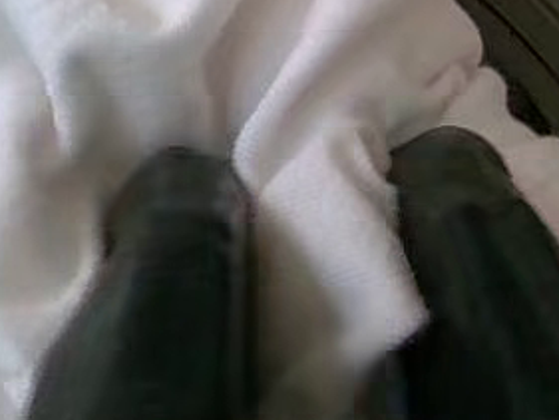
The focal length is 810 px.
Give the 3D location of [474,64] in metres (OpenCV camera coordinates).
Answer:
(0.026, -0.019, 0.105)

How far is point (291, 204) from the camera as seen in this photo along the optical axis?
7.8 centimetres

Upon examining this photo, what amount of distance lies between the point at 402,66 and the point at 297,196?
0.084 ft

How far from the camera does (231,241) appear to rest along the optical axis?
2.71 inches

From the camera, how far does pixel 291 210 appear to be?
0.078 metres

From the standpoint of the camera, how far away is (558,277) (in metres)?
0.068

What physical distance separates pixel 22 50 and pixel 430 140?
0.046 m

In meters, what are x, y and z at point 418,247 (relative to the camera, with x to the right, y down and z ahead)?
(0.013, 0.003, 0.074)

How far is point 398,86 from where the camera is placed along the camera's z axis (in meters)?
0.092

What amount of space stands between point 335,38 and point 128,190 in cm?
2.9

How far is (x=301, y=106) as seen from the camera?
0.084 meters

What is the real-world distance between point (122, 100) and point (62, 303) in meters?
0.022

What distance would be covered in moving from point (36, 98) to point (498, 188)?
4.9 centimetres

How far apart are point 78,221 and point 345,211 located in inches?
1.11

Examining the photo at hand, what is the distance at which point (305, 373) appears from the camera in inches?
2.98

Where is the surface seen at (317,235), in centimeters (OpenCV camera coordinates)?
(0.3, 0.2, 7.6)

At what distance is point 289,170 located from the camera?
81 millimetres

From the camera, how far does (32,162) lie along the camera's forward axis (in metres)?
0.083
